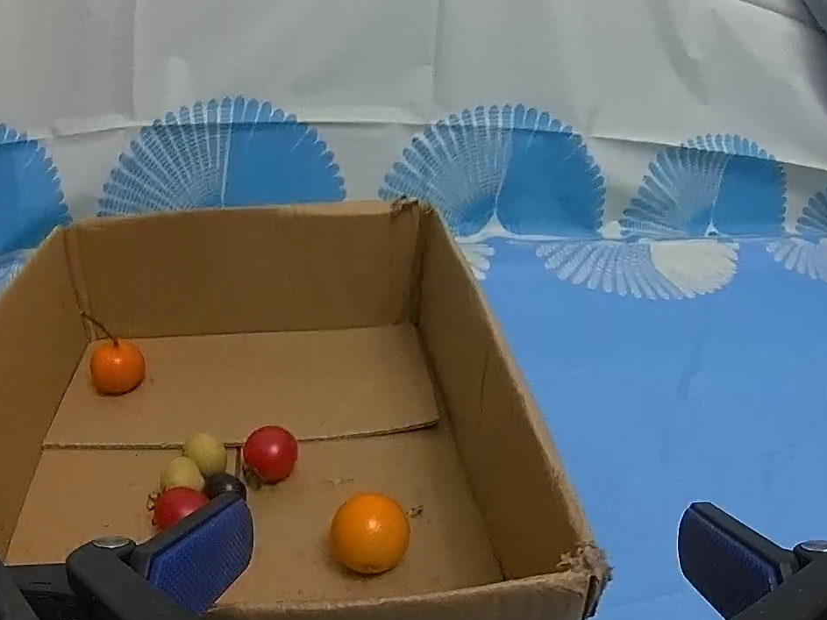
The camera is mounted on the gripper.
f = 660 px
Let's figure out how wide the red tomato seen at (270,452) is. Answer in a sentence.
The breadth of the red tomato seen at (270,452) is about 32 mm.
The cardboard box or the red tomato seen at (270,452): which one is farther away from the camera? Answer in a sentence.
Comparing how far the cardboard box and the red tomato seen at (270,452) are from the camera, the farther is the cardboard box.
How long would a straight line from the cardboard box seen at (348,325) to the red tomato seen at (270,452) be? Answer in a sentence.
The red tomato seen at (270,452) lies at a distance from the cardboard box seen at (348,325) of about 172 mm.
